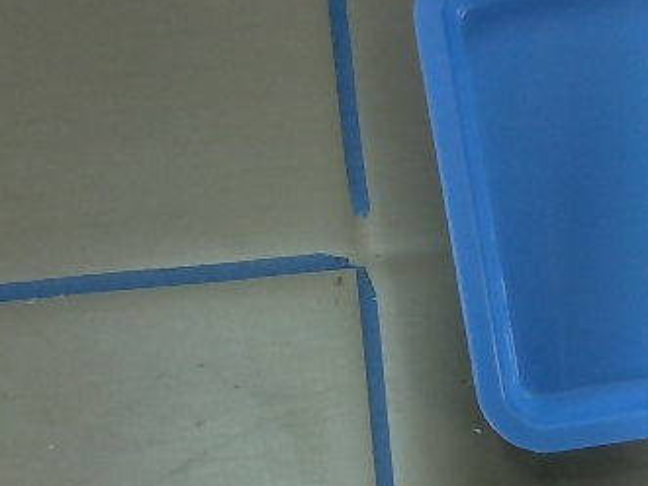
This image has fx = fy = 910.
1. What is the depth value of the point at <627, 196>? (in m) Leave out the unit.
0.479
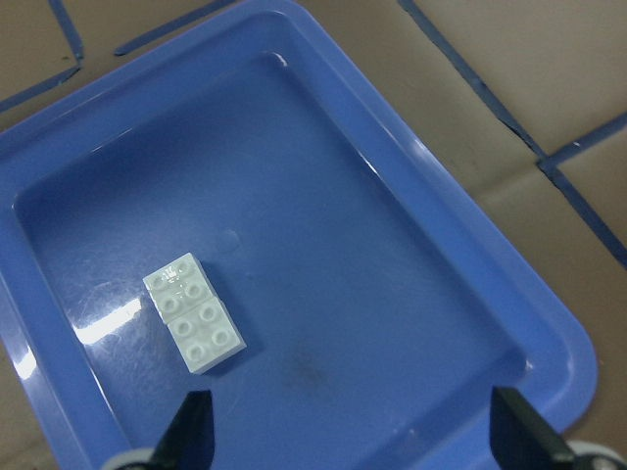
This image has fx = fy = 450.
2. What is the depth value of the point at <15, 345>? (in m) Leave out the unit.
0.255
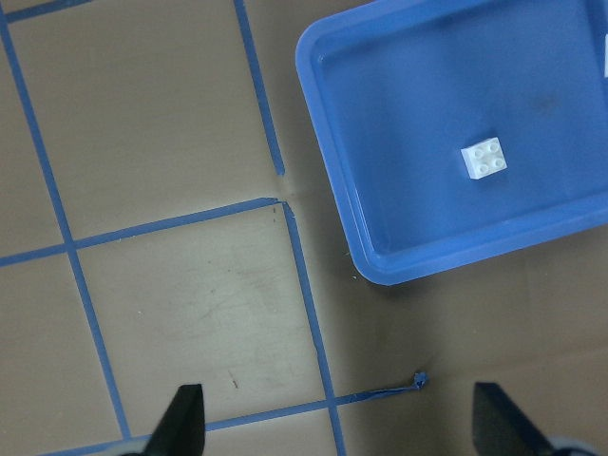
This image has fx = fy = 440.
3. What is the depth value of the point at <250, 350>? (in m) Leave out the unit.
0.496
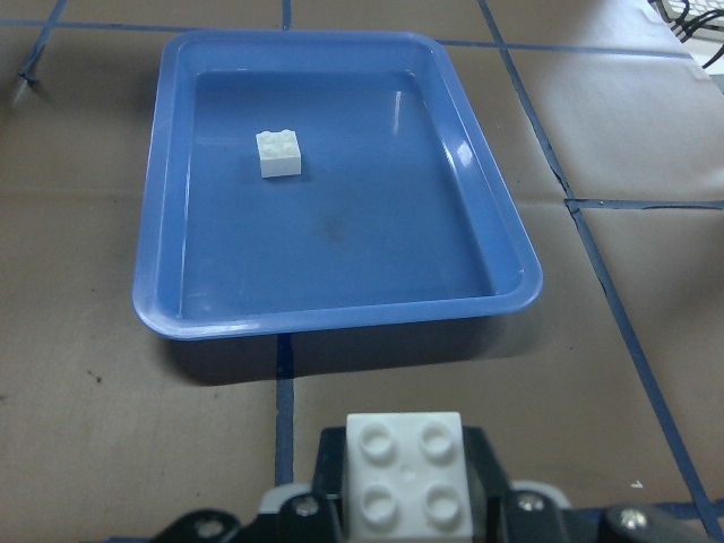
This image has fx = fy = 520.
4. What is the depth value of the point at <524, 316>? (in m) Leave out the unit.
0.369
